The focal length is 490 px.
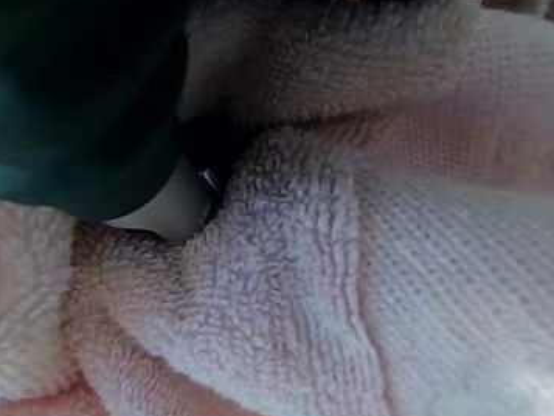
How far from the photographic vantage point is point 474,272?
0.095 metres

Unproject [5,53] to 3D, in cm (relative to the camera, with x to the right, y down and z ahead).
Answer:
(-3.5, -2.0, 6.2)

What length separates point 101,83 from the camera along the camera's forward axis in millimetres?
73

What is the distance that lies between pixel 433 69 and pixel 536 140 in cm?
3.4

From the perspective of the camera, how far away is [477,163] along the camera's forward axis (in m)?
0.103

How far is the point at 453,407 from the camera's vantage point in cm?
9.5

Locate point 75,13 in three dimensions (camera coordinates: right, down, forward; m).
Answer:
(-0.027, -0.025, 0.065)

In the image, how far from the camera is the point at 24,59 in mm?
64

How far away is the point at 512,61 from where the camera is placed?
102mm

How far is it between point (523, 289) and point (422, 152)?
0.032m

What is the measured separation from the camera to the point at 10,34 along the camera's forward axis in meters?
0.061

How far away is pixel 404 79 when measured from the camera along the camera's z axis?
0.089 m

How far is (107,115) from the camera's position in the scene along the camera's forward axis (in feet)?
0.252

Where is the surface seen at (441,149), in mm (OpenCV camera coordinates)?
(31, -11, 98)

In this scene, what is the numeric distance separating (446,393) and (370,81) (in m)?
0.060
